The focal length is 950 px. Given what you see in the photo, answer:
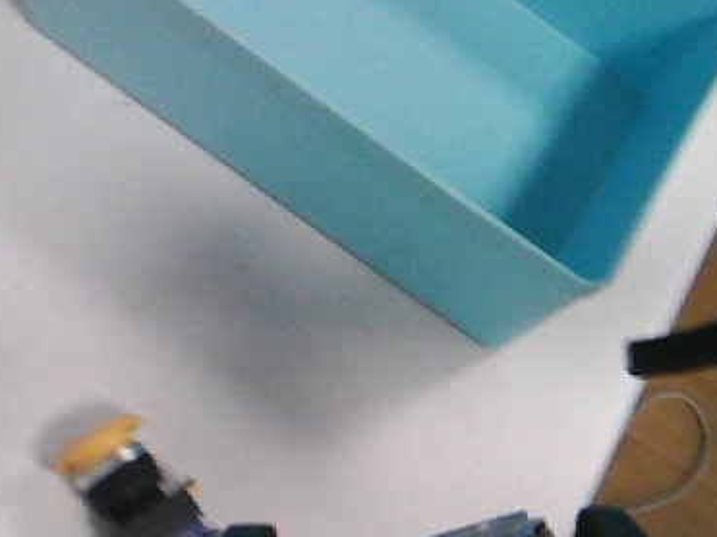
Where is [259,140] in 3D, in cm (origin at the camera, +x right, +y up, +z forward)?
(-4.5, 6.0, 44.6)

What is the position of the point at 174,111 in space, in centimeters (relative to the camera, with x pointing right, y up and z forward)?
(-8.8, 7.7, 47.2)

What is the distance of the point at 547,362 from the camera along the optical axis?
487mm

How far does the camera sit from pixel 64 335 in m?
0.429

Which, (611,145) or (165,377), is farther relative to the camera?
(611,145)

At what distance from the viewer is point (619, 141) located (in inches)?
22.19

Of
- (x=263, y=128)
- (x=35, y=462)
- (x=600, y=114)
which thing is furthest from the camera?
(x=600, y=114)

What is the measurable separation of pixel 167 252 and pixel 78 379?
0.236 ft

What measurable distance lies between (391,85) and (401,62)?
0.019m

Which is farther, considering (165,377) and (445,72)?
(445,72)

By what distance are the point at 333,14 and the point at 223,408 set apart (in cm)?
23.7

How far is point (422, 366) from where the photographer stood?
46.6 cm

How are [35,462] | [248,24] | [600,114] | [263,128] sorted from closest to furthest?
[35,462] < [263,128] < [248,24] < [600,114]

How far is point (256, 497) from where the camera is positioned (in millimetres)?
419

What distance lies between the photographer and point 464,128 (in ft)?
1.751

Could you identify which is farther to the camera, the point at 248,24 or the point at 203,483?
the point at 248,24

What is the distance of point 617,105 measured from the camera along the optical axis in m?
0.575

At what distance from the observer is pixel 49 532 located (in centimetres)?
39.4

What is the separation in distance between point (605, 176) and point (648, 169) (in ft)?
0.280

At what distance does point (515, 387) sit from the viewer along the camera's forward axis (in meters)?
0.476

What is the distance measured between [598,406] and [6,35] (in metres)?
0.349

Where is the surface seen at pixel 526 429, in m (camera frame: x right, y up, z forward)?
(0.084, -0.080, 0.467)

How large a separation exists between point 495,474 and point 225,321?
5.81 inches
